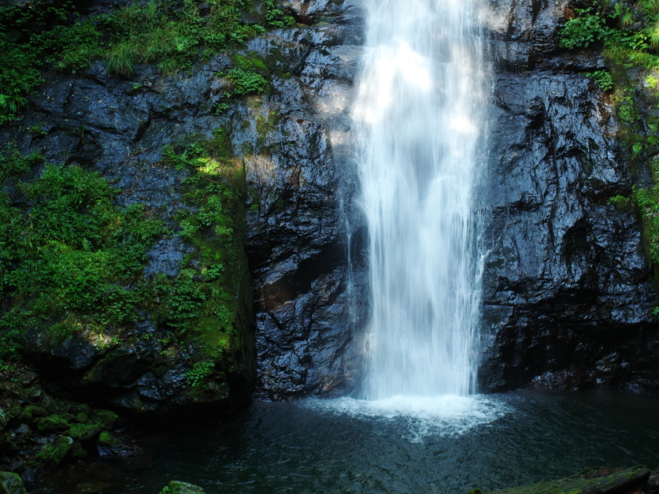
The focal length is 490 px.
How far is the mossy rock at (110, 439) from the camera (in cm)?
596.9
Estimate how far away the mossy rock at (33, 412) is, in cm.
584.8
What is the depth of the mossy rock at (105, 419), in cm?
628.5
